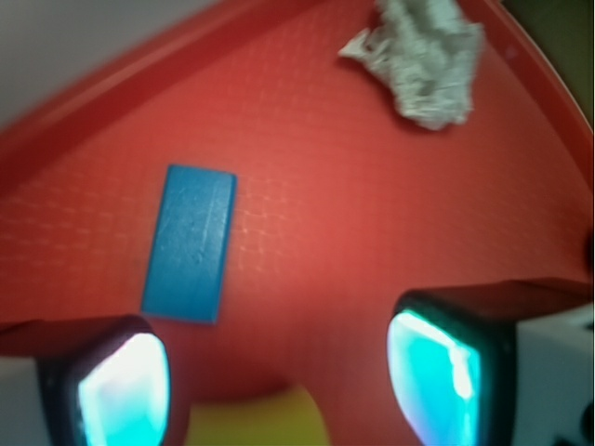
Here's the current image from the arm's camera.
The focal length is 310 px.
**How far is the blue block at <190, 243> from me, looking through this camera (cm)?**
12.6cm.

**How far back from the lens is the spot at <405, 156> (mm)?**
164mm.

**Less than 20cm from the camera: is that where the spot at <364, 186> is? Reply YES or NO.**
YES.

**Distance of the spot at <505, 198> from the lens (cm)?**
17.3cm.

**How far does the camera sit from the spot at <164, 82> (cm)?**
14.4cm.

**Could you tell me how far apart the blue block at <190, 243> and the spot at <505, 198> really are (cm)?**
17.7cm.

